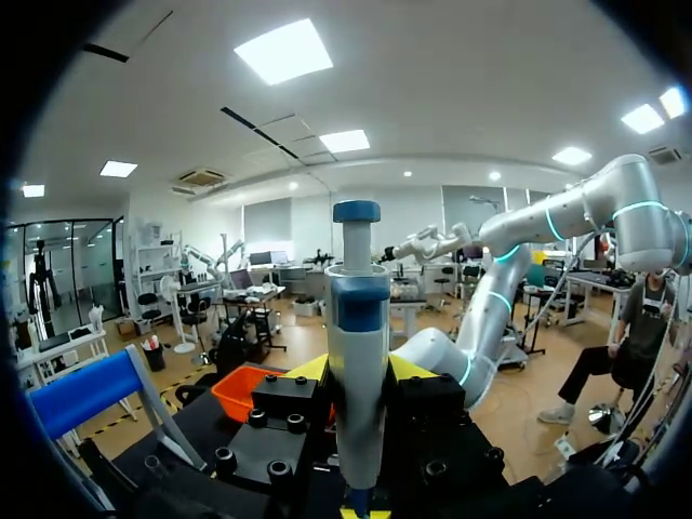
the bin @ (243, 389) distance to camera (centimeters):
53
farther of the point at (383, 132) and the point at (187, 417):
point at (383, 132)
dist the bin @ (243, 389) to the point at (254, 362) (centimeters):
187
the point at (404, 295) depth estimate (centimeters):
171
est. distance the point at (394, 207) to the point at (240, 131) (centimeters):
358
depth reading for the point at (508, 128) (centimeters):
197
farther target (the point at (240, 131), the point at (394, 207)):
point at (394, 207)
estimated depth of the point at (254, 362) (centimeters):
211
